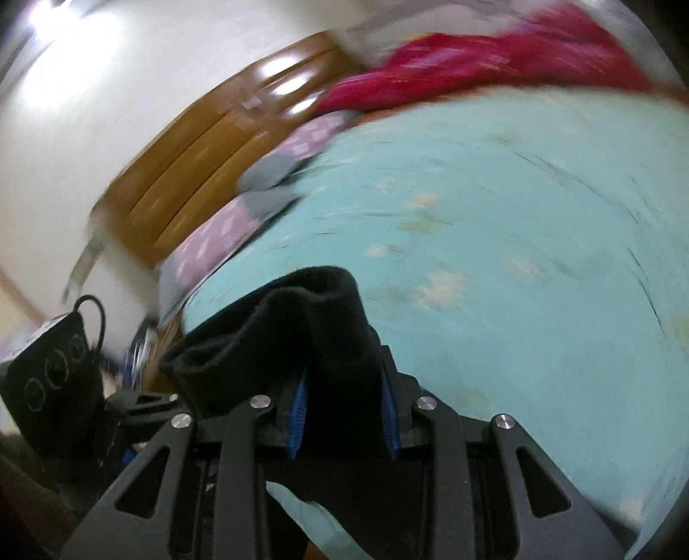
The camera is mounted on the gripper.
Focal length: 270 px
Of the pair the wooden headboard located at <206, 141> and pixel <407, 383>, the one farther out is the wooden headboard located at <206, 141>.
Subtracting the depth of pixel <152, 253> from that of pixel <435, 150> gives -46.8 cm.
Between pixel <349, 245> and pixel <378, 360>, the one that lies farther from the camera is pixel <349, 245>.
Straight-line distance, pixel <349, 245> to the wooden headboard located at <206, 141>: 104.4 cm.
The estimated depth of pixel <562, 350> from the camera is 16.1 cm.
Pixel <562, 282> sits 19.3 cm from the camera.
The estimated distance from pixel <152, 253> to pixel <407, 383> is 122.3 cm.
